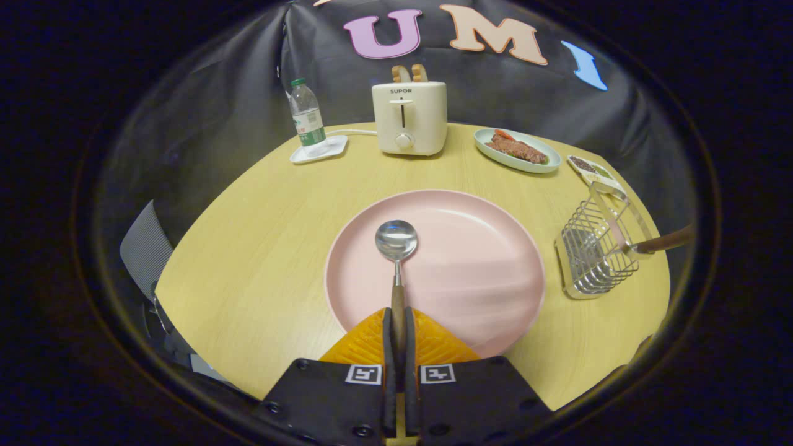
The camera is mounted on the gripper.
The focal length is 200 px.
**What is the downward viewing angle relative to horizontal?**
47 deg.

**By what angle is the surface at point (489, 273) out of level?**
3 deg.

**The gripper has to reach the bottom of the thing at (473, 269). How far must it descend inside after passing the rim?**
25 mm.

